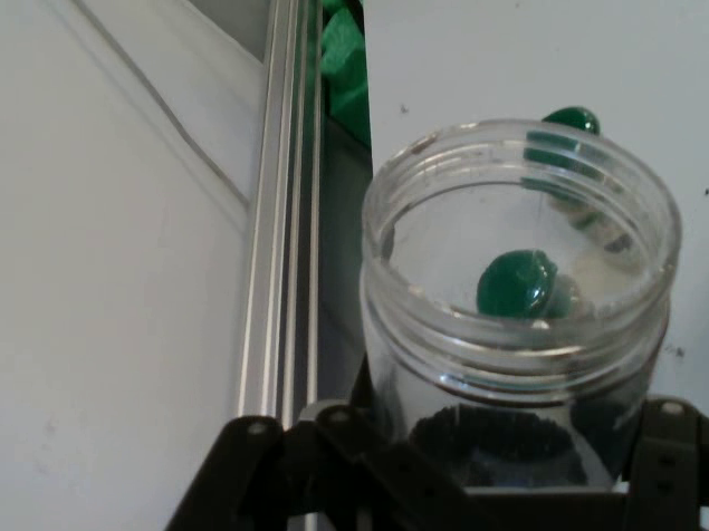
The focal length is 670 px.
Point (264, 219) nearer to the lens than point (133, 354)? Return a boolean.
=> false
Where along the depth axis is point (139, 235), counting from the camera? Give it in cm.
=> roughly 64cm
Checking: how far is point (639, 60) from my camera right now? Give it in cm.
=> roughly 45cm
